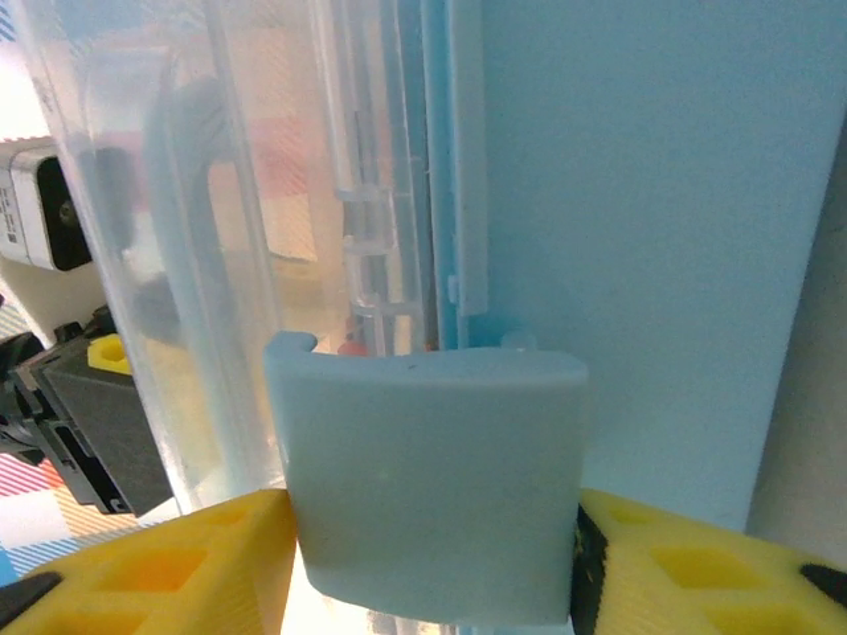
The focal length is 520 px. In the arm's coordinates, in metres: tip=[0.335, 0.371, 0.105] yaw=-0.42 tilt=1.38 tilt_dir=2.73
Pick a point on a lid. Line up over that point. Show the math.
Lid: pixel (252, 199)
Spot straight below the gripper: (600, 486)
Error right in the picture ≈ -0.025 m
Error up in the picture ≈ 0.053 m
Picture right, in the arm's axes = (cos(yaw), sin(yaw)) = (cos(-0.42), sin(-0.42)) = (0.913, -0.408)
Picture up, in the arm's axes = (-sin(yaw), cos(yaw)) = (0.408, 0.913)
Move = error right × picture right + error up × picture up = -0.025 × (0.913, -0.408) + 0.053 × (0.408, 0.913) = (-0.001, 0.059) m
New position = tip + move = (0.335, 0.371) + (-0.001, 0.059) = (0.334, 0.430) m
Length of the move = √((-0.001)² + 0.059²) = 0.059 m
Lined up to begin with (within 0.02 m)? 0.059 ≥ 0.02, so no
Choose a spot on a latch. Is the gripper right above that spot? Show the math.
Latch: pixel (430, 450)
Spot straight below the gripper: (600, 486)
Error right in the picture ≈ 0.010 m (as if seen from straight overhead; perspective puts the point's pixel left of the landing spot)
Error up in the picture ≈ 0.023 m
Picture right, in the arm's axes = (cos(yaw), sin(yaw)) = (cos(-0.42), sin(-0.42)) = (0.913, -0.408)
Picture up, in the arm's axes = (-sin(yaw), cos(yaw)) = (0.408, 0.913)
Move = error right × picture right + error up × picture up = 0.010 × (0.913, -0.408) + 0.023 × (0.408, 0.913) = (0.019, 0.017) m
New position = tip + move = (0.335, 0.371) + (0.019, 0.017) = (0.354, 0.388) m
Length of the move = √(0.019² + 0.017²) = 0.025 m
Lined up (within 0.02 m)? 0.025 ≥ 0.02, so no
